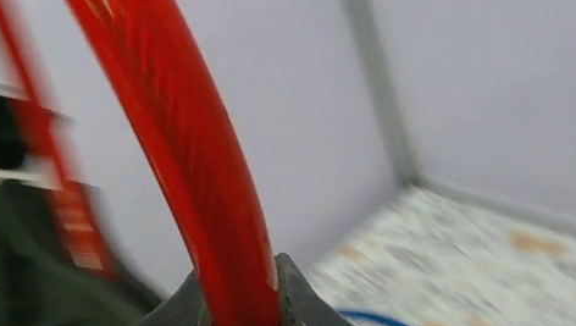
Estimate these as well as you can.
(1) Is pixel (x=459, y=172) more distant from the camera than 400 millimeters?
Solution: yes
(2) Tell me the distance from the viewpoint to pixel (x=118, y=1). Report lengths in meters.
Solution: Looks like 0.071 meters.
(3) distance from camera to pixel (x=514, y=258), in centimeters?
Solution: Around 75.1 centimeters.
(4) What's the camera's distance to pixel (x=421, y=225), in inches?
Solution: 34.7 inches from the camera.
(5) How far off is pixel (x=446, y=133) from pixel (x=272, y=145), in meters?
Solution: About 0.281 meters, straight-line.
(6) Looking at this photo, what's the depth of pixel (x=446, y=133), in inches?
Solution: I'd estimate 34.4 inches.
